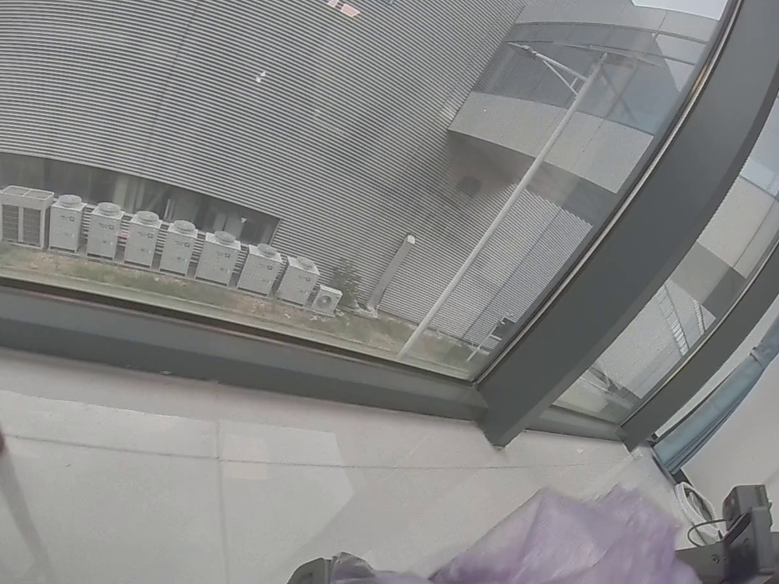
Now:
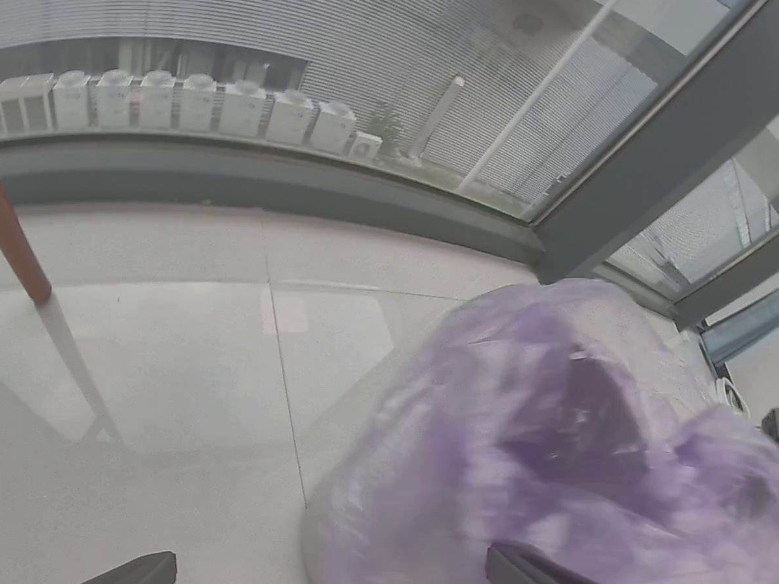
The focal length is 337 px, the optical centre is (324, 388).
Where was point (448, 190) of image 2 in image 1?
[395, 358]
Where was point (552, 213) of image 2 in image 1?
[495, 369]
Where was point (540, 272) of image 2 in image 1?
[485, 427]
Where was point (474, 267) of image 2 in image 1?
[425, 431]
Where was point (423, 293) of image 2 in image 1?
[374, 465]
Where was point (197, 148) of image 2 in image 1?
[164, 316]
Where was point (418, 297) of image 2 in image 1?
[370, 469]
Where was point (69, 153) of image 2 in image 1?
[42, 302]
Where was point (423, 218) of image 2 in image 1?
[374, 389]
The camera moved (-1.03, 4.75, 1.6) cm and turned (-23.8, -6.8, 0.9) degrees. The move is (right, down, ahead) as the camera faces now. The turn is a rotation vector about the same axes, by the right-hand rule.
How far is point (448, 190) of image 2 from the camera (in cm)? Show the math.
In image 1: (395, 358)
Lens distortion: too large to triangulate
Depth by eye ≈ 56.5 cm
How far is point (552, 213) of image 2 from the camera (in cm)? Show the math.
In image 1: (495, 369)
Lens distortion: too large to triangulate
Depth by eye ≈ 59.5 cm
